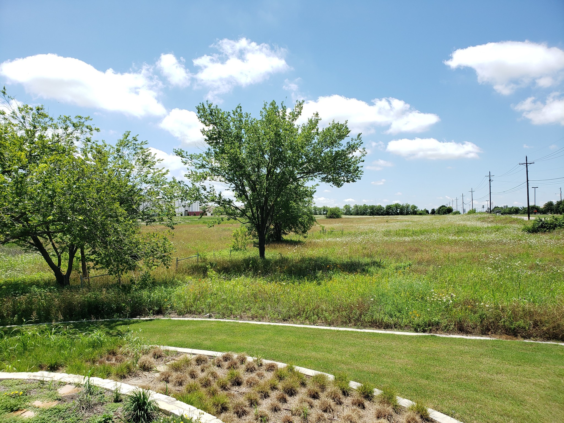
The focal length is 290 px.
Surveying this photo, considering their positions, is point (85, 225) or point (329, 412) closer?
point (329, 412)

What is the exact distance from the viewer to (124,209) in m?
10.4

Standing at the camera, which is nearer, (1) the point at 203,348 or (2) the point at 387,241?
(1) the point at 203,348

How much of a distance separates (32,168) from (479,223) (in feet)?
157

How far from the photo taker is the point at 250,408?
3818 mm

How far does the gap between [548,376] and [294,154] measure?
11.9 m

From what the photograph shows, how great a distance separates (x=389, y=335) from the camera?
6.49 meters

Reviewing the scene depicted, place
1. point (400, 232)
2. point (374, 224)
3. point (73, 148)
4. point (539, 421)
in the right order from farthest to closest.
point (374, 224), point (400, 232), point (73, 148), point (539, 421)

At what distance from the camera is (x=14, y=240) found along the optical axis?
9859 mm

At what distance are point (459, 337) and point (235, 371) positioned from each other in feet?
15.8

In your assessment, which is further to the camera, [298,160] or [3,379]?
[298,160]

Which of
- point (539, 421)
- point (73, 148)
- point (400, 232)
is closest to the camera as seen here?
point (539, 421)

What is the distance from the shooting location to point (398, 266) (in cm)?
1370

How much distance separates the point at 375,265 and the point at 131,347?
11.5 metres

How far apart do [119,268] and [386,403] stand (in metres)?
8.41

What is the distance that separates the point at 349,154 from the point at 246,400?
44.8 ft

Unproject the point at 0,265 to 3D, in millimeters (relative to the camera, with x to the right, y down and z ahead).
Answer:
(-14414, 2759, 14883)

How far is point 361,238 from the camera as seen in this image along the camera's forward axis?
26.2 m

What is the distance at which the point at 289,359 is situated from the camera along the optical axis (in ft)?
16.9

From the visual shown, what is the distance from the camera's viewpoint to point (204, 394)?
13.1 ft

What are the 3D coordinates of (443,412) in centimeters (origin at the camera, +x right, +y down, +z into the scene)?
(204, 253, 366)

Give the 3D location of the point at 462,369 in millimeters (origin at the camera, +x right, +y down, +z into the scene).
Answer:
(2919, 2566, 4703)

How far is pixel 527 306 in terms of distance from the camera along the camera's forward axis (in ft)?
21.8
